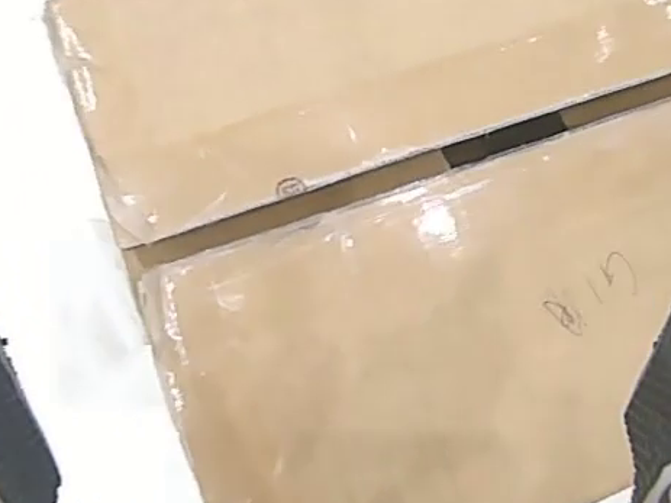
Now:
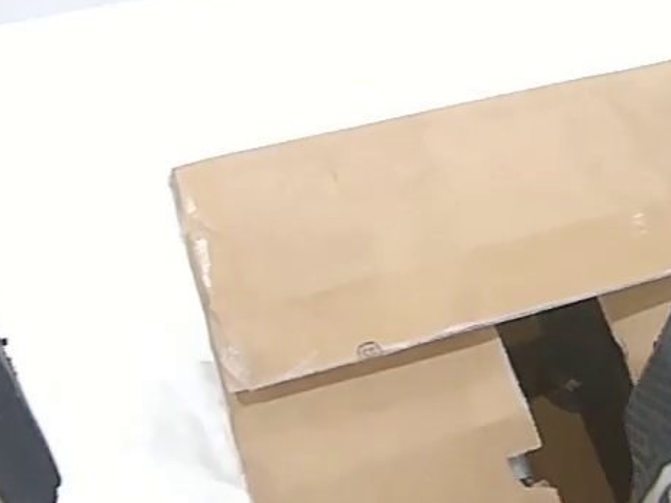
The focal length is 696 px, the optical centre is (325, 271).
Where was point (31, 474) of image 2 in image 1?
on the gripper
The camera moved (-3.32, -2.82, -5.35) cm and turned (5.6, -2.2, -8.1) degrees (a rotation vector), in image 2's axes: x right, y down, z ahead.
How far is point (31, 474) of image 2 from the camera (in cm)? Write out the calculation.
Same point in image 1: it moves with the camera, so can't triangulate
Depth by eye: about 10.1 cm
